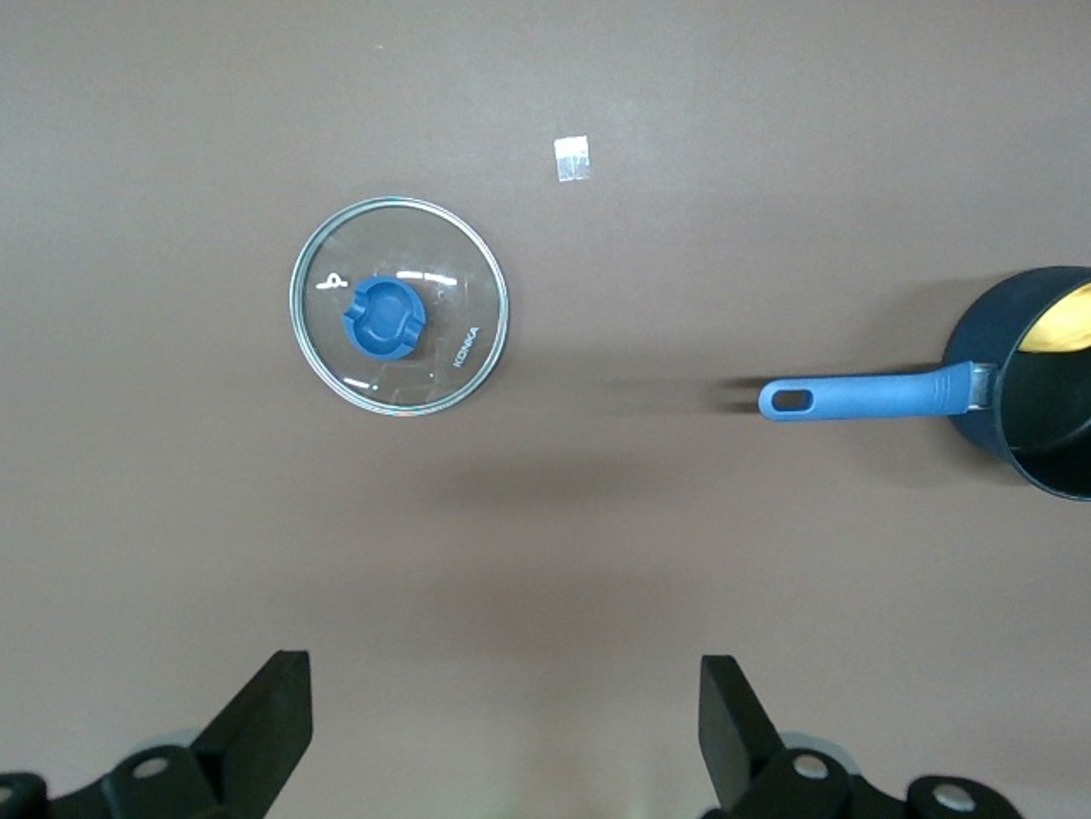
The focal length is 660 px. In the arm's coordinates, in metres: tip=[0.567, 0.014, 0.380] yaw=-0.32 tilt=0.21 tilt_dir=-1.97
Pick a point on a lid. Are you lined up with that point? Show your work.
Lid: pixel (399, 294)
Where the gripper would land: (544, 351)
Gap right in the picture ≈ -0.103 m
Gap up in the picture ≈ 0.053 m
Picture right, in the arm's axes = (cos(yaw), sin(yaw)) = (cos(-0.32), sin(-0.32)) = (0.949, -0.315)
Picture up, in the arm's axes = (-sin(yaw), cos(yaw)) = (0.315, 0.949)
Move = gap right · picture right + gap up · picture up = -0.103 · (0.949, -0.315) + 0.053 · (0.315, 0.949) = (-0.081, 0.083) m
Target = tip + move = (0.567, 0.014) + (-0.081, 0.083) = (0.486, 0.097) m
Length of the move = √((-0.081)² + 0.083²) = 0.116 m
Lined up (within 0.02 m)? 0.116 ≥ 0.02, so no
